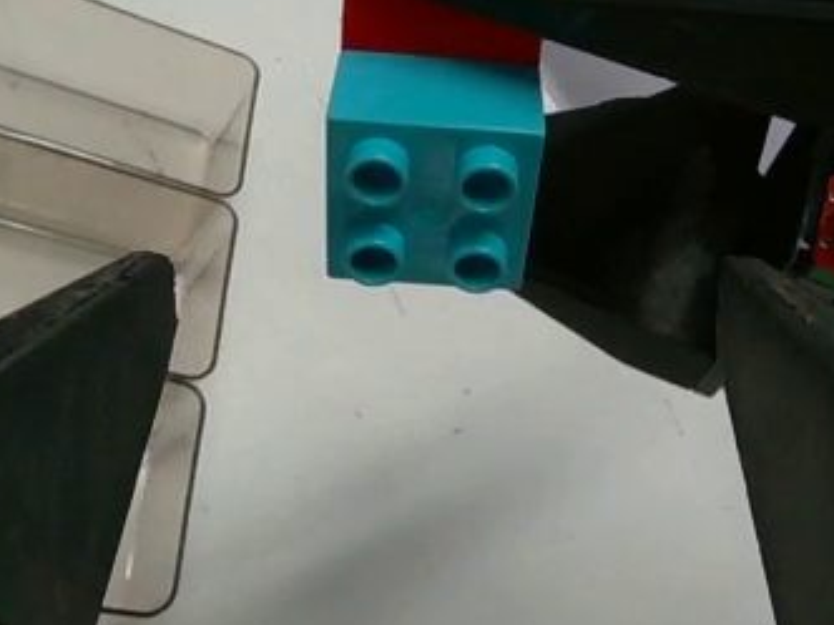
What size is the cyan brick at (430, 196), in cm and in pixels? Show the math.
Physical span ~ 3.5 cm
Opposite edges: (424, 281), (440, 59)
Span in pixels = sqrt((440 - 424)**2 + (281 - 59)**2) = 223 px
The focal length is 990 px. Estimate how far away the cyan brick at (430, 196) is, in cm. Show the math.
Distance = focal length * physical span / span in pixels = 990 * 3.5 / 223 = 15.5 cm
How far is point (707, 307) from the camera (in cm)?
20.0
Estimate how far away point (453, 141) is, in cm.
14.3
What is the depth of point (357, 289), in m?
0.481
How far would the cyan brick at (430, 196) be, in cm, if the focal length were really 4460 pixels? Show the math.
Distance = focal length * physical span / span in pixels = 4460 * 3.5 / 223 = 70.0 cm
